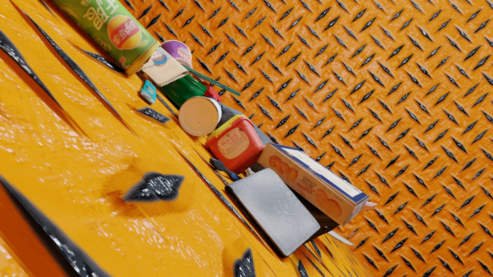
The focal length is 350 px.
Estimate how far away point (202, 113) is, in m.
0.654
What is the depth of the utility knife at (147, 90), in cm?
56.8
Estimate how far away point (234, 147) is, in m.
0.599
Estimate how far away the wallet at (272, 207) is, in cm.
48.6
